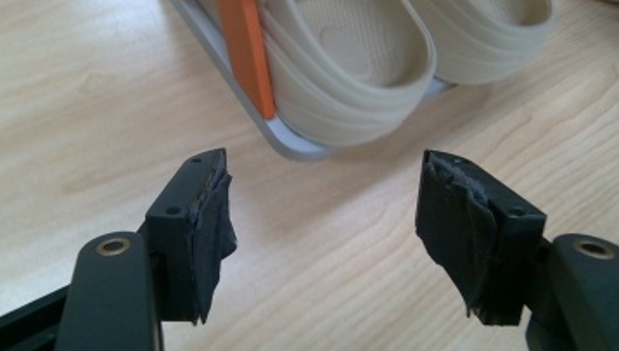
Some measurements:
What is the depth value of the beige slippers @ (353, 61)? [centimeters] 21.5
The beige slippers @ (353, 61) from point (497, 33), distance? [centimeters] 9.1
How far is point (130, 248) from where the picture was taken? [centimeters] 6.7
